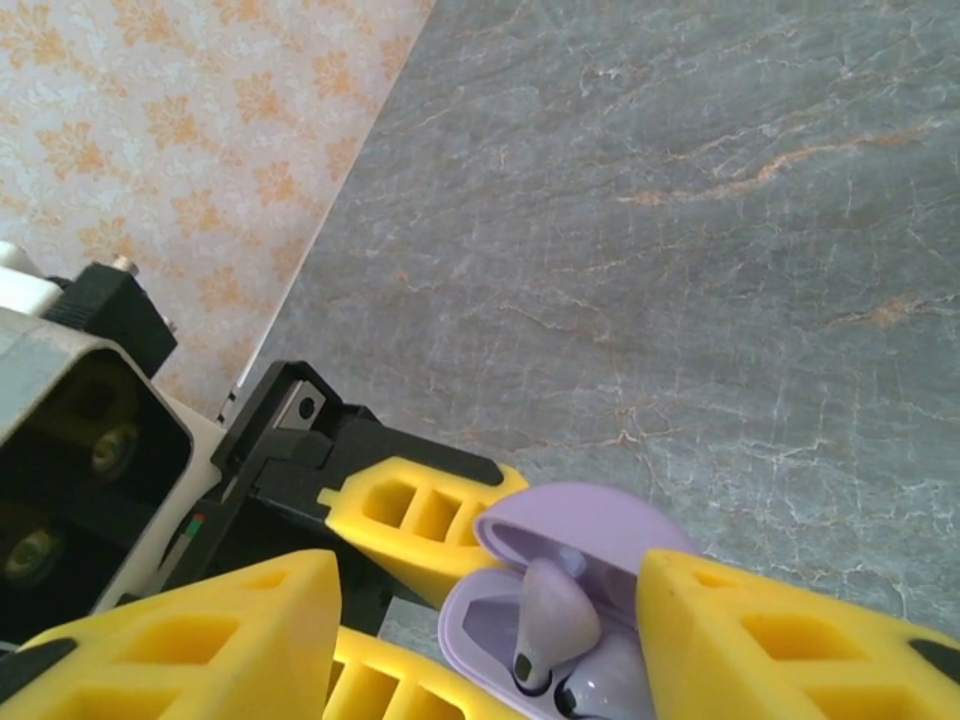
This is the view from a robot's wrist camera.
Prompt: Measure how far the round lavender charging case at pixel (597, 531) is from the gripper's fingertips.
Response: approx. 21 mm

